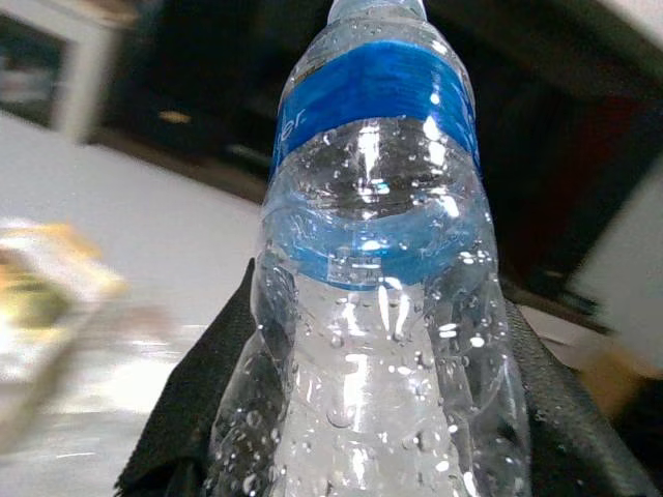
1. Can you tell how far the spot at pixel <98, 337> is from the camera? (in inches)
11.5 in
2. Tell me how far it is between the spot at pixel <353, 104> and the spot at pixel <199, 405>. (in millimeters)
58 mm
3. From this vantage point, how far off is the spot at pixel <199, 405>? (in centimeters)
6.2 cm
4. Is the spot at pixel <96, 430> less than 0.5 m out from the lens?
yes
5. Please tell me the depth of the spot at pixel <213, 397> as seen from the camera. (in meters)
0.063 m
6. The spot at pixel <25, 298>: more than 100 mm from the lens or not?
yes
